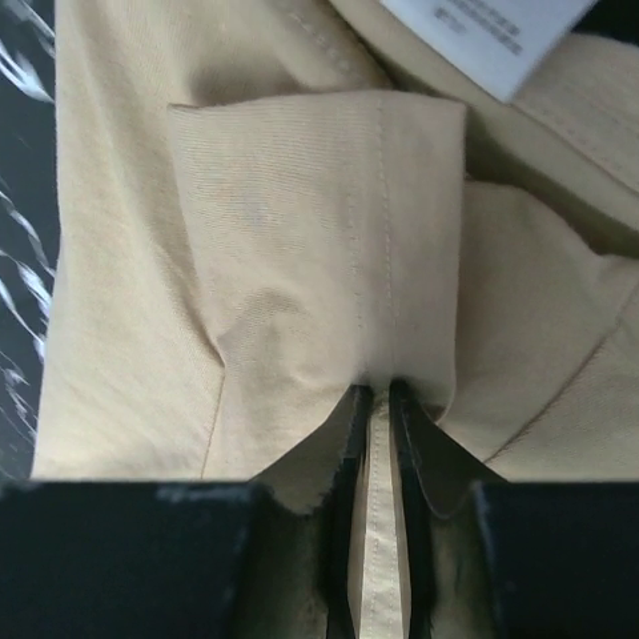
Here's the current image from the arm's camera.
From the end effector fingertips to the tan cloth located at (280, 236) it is 0.052m.
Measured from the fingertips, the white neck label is 0.092m away.
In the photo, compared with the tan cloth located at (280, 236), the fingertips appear lower.
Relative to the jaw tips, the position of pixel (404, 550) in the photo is lower.
